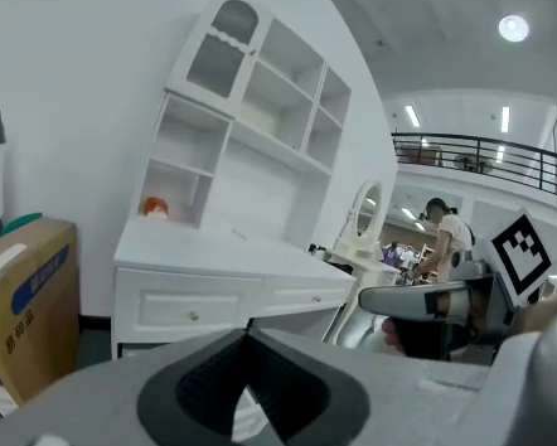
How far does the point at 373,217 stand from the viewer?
2011mm

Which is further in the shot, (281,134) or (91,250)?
(281,134)

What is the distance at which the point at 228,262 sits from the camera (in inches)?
19.86

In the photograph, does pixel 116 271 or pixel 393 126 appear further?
pixel 393 126

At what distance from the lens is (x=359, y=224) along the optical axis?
189.0 cm

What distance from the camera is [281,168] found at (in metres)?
1.170

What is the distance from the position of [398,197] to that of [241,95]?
5.252m

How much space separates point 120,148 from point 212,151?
411 mm

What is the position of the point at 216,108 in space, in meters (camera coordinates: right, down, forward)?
(-0.217, -0.432, 0.629)

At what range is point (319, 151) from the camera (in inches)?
46.59

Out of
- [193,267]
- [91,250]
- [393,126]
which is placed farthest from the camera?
[393,126]

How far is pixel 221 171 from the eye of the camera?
3.081ft

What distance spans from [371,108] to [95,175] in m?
2.135

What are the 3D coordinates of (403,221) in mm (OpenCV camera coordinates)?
(3592, -86, 5147)

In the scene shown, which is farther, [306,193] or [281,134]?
[306,193]

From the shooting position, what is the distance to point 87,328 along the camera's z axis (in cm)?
62.9

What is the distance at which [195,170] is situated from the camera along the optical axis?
0.657 meters

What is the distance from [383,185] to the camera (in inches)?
81.51

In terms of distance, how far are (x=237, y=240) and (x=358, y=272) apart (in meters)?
1.020

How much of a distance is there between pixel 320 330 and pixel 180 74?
1300 mm

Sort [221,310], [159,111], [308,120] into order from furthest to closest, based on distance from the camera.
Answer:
[308,120] → [159,111] → [221,310]

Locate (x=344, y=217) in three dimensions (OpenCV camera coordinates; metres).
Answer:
(0.591, -0.053, 1.703)

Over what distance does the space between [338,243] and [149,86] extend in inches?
68.47
